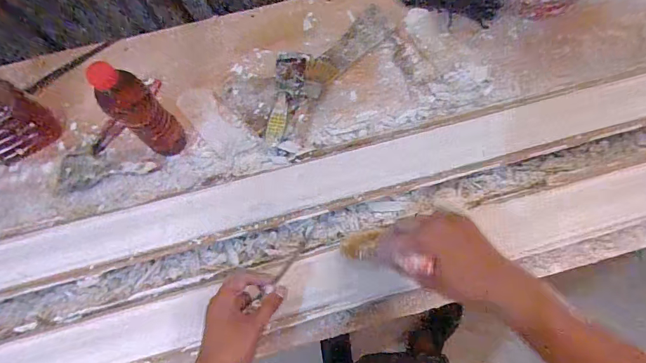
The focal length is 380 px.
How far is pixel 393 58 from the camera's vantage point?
69.4 centimetres

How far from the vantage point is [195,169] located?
64.3cm

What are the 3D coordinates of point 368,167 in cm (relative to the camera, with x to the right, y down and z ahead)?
(7.2, -2.3, 60.2)

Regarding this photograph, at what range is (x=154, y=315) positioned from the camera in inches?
21.45

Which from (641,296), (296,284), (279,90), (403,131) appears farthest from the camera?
(641,296)

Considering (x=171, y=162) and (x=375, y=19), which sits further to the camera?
(x=375, y=19)

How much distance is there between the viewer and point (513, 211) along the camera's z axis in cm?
58.2

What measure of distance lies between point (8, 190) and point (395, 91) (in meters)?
0.69

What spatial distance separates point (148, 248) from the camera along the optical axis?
567 millimetres

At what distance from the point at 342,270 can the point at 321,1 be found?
506 millimetres

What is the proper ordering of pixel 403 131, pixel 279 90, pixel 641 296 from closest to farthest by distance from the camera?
pixel 403 131, pixel 279 90, pixel 641 296

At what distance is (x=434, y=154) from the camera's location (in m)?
0.60

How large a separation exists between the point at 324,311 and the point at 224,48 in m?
0.50

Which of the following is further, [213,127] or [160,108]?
[213,127]

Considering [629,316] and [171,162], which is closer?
[171,162]

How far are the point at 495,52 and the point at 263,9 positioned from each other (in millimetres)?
444

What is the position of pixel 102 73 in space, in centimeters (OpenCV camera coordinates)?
(-26.3, -12.9, 45.5)

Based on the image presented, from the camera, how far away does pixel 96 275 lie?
56.8 cm

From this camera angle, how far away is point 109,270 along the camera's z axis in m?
0.57

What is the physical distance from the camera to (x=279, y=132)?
25.01 inches

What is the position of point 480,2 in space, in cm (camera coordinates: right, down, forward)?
(29.3, -33.2, 70.9)

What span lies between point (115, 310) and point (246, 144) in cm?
31.6

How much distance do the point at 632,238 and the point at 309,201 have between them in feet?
1.68
